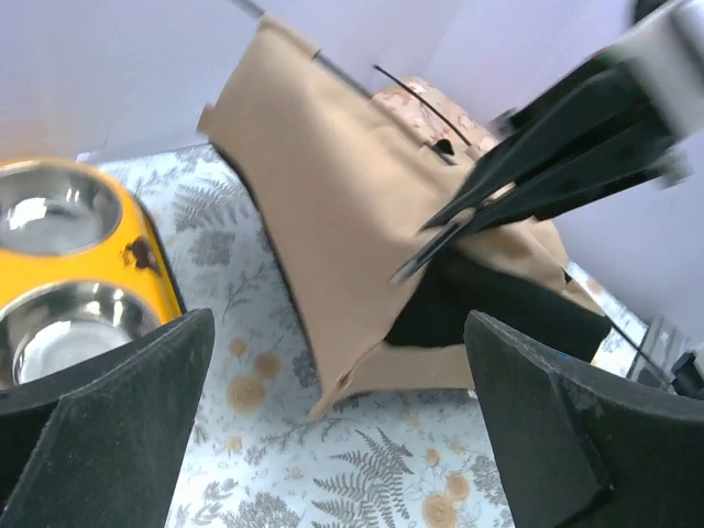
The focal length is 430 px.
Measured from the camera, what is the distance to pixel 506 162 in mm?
246

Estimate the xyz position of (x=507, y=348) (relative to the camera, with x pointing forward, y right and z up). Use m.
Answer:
(0.113, 0.043, -0.021)

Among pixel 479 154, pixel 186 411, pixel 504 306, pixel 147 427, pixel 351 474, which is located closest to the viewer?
pixel 147 427

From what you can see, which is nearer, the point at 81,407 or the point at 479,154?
the point at 81,407

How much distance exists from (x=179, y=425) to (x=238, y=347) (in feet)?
1.214

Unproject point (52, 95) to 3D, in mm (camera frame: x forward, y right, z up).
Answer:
(481, -328, 195)

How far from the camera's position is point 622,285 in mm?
896

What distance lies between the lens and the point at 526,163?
0.241 meters

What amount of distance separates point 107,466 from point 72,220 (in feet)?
1.608

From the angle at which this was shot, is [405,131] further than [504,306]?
Yes

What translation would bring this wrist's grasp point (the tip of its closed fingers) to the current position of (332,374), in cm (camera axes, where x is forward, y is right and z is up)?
(15.6, -0.6, -5.7)

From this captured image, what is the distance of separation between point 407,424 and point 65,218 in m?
0.458

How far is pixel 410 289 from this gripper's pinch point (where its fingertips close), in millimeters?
124

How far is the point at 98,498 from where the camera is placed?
8.1cm

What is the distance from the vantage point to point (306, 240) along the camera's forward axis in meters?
0.339

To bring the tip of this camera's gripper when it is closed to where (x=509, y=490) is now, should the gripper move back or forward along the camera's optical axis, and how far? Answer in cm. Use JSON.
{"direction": "back", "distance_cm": 3.9}

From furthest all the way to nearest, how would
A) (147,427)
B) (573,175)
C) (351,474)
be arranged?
(351,474)
(573,175)
(147,427)

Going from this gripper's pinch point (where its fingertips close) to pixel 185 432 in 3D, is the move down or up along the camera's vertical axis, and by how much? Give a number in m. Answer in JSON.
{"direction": "down", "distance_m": 0.030}

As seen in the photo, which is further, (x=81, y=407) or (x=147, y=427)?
(x=147, y=427)

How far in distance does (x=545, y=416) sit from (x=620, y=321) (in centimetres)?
88.2

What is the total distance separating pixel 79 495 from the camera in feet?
0.248

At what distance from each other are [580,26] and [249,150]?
736 millimetres

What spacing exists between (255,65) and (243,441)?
35.9 centimetres

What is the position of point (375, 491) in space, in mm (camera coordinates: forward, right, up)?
(436, 33, -227)

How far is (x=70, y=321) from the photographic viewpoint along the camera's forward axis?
16.21 inches

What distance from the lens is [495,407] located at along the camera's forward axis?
12.1 cm

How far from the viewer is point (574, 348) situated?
0.358 meters
